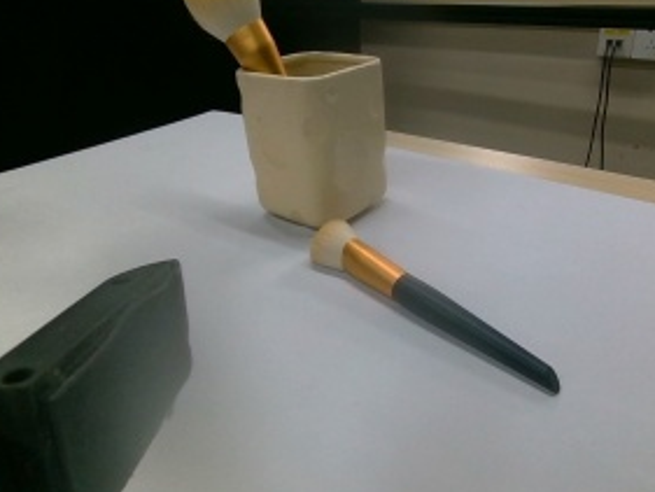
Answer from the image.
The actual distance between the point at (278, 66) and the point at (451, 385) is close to 0.240 meters.
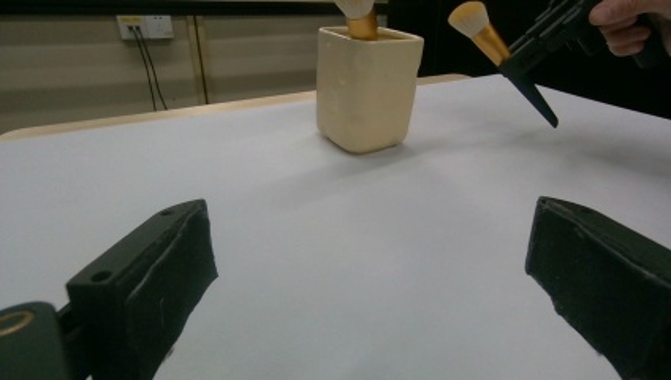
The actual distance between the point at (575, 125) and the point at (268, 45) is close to 1.325 meters.
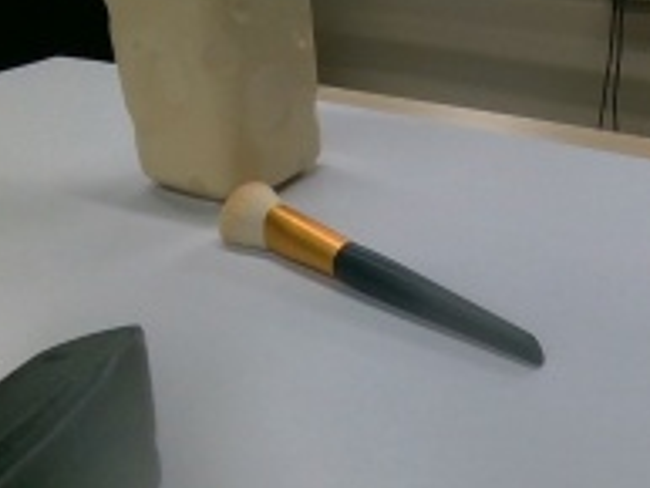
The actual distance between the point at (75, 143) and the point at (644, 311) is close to 0.376 meters.
